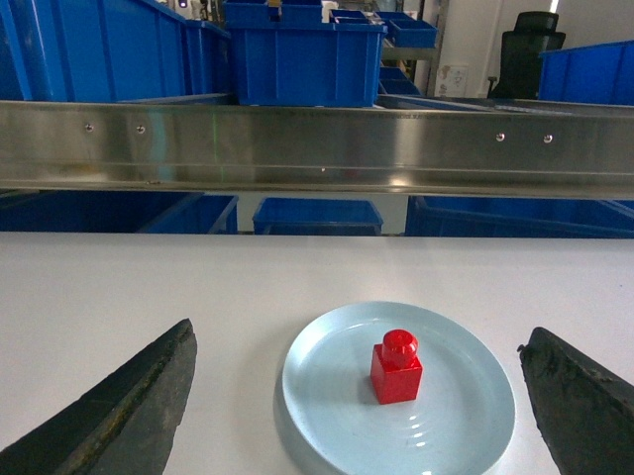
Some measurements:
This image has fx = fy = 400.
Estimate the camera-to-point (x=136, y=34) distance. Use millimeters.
It's 623 millimeters away.

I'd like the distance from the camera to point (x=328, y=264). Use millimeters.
The depth is 499 millimeters.

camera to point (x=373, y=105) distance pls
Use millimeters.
It's roughly 928 millimeters from the lens.

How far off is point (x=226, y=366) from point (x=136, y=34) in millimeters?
Roughly 561 millimeters in a straight line.

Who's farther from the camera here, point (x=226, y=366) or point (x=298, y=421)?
Point (x=226, y=366).

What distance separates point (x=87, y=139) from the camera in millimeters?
Maybe 450 millimeters.

